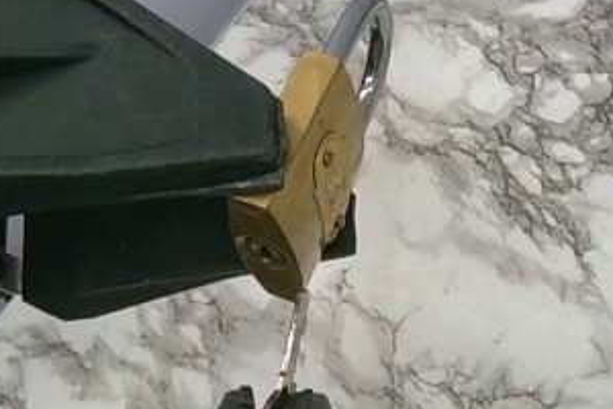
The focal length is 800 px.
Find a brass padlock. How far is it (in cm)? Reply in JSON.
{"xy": [283, 230], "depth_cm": 13.1}
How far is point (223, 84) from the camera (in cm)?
12.5
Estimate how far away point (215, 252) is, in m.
0.169
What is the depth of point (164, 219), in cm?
17.3
